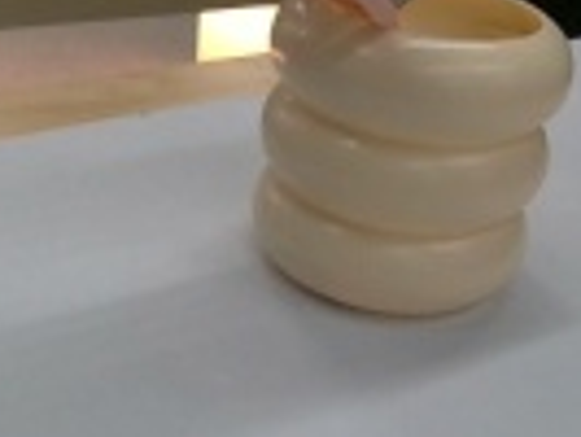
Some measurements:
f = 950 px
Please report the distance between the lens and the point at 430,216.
around 31.3 centimeters

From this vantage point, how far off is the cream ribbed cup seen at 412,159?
around 30.7 centimeters

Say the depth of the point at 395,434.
around 28.4 centimeters

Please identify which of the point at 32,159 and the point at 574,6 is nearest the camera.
the point at 32,159

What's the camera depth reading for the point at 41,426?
around 27.1 centimeters

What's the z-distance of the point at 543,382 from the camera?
around 31.4 centimeters

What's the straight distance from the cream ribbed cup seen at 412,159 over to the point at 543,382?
around 8.7 centimeters

